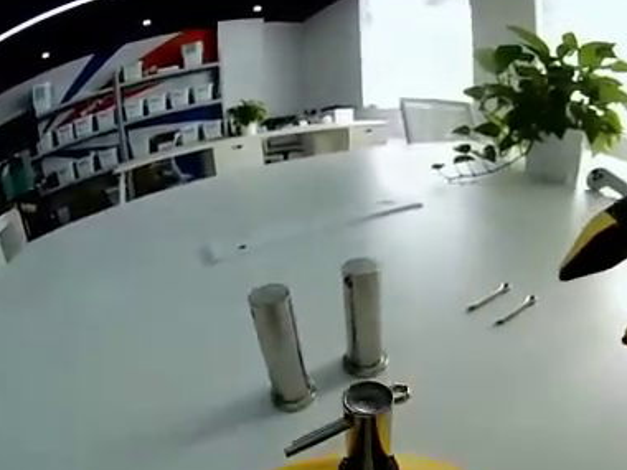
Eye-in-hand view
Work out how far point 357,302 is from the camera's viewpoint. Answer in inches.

6.7

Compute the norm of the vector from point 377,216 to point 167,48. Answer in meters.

5.417

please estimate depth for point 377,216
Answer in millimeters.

446

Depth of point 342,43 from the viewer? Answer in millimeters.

4275

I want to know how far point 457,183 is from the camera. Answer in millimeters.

608

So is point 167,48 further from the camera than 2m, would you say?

yes

